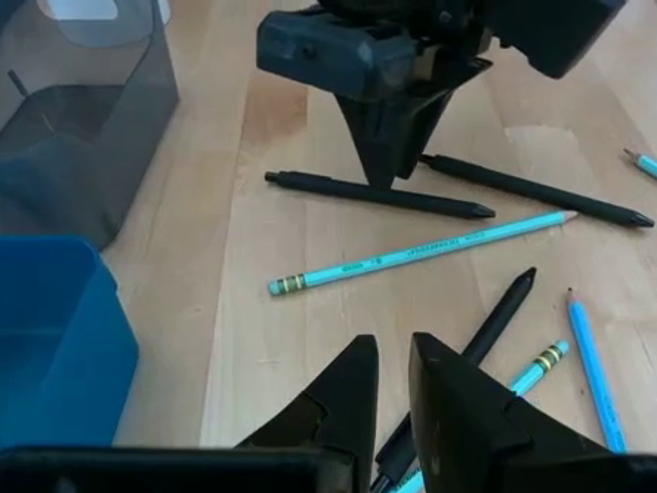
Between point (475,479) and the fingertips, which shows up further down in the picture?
point (475,479)

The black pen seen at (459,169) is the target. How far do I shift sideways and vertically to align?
right 0.059 metres, then up 0.012 metres

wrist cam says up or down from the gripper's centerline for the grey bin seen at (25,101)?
up

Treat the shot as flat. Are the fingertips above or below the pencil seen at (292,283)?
below

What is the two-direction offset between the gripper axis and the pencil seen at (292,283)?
left 0.042 metres, then down 0.040 metres

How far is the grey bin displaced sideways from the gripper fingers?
left 0.263 metres

